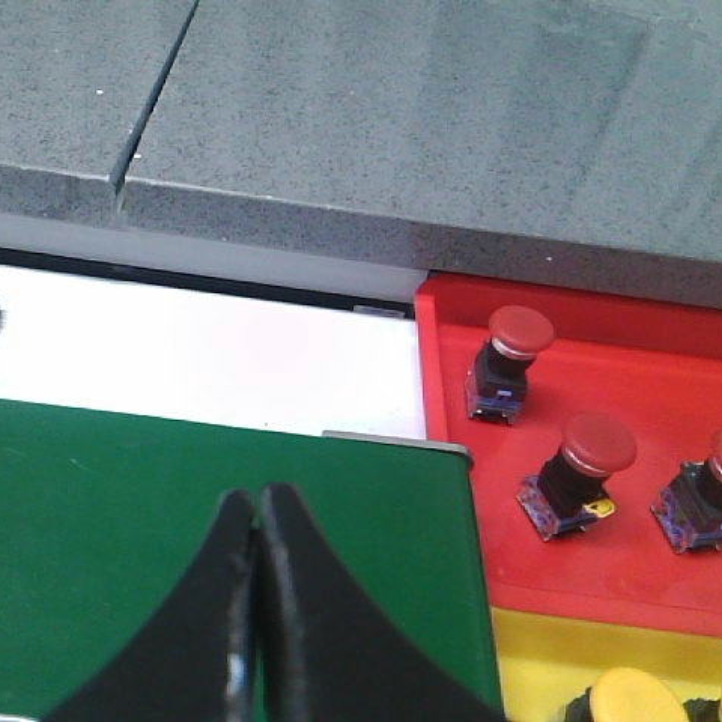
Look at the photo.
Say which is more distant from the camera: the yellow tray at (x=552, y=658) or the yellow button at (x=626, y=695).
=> the yellow tray
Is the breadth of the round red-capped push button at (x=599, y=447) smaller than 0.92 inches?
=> no
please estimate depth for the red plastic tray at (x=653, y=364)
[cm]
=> 53.8 centimeters
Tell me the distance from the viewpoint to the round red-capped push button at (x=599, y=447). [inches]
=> 15.0 inches
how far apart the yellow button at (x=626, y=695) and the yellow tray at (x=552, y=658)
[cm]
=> 8.4 centimeters
